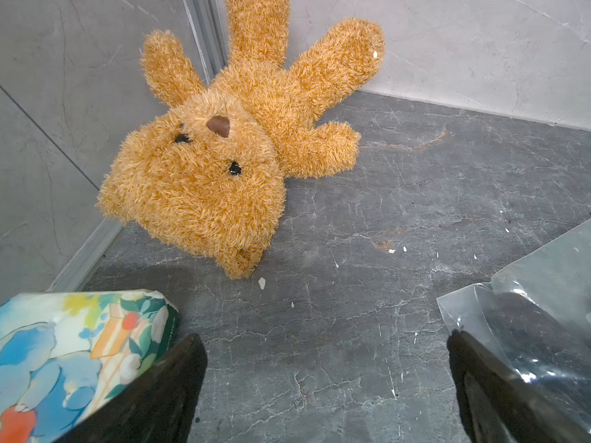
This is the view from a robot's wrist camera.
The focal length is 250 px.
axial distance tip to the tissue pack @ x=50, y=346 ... 3 centimeters
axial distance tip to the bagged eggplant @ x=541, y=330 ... 8 centimeters
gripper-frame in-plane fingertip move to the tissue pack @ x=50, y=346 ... left by 16 centimeters, then down by 4 centimeters
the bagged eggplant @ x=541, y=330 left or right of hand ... right
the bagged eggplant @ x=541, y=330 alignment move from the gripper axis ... right by 18 centimeters, then down by 9 centimeters
